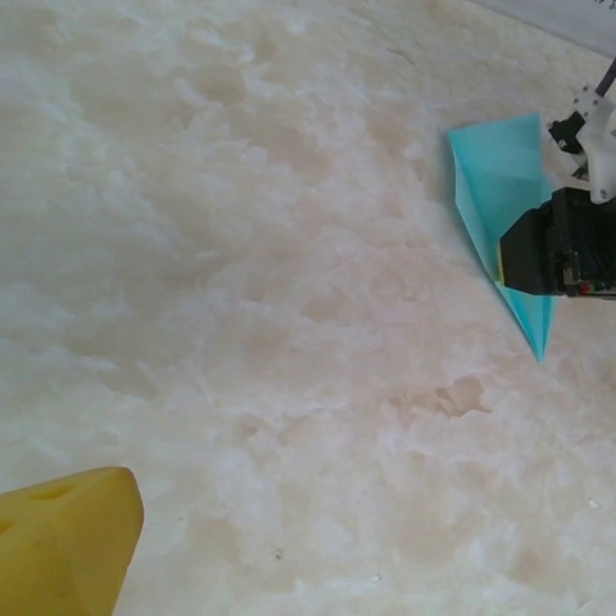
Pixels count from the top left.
[INFO] the paper at pixel (502, 182) lateral side: Right.
[INFO] axial distance tip to the paper at pixel (502, 182): 34 centimeters.
